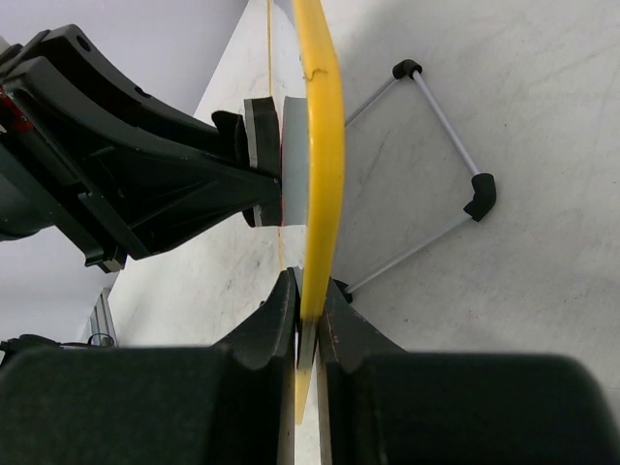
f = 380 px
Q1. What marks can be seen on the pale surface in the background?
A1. It has faint grey smudges and small specks.

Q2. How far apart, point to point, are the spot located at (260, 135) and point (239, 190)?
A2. Approximately 31 mm.

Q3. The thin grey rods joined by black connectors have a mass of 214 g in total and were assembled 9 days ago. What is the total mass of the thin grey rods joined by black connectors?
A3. 214 g

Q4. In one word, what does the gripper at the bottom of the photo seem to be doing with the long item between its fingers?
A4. Holding

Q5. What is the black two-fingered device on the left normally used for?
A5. Gripping and holding objects

